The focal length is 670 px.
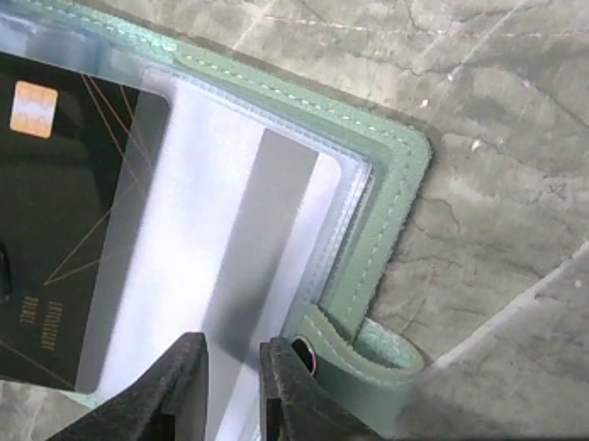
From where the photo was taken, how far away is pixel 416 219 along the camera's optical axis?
0.455 ft

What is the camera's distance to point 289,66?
140 millimetres

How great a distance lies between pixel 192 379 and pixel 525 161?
2.92 inches

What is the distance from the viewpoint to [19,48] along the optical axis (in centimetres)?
15.0

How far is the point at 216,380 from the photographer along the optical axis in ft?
0.539

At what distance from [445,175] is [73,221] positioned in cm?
8.5

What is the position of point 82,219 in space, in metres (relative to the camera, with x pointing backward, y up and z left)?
(-0.155, 0.000, 0.050)

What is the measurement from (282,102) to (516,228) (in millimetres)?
53

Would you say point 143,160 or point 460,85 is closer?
point 460,85

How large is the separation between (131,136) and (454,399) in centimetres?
9.2

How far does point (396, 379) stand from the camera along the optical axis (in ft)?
0.490

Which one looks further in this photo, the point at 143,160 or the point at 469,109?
the point at 143,160

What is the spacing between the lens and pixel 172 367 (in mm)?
119

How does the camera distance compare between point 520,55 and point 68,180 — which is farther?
point 68,180

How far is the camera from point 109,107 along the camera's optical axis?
145 mm

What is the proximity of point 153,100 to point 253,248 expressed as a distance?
0.039 meters

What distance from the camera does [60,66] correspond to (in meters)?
0.140

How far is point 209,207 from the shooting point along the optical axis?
0.152m

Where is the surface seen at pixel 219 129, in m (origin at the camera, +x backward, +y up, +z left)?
(-0.146, 0.020, 0.016)

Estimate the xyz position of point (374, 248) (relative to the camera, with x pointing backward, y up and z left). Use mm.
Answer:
(-143, -6, -17)

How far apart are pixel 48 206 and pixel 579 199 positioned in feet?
0.370
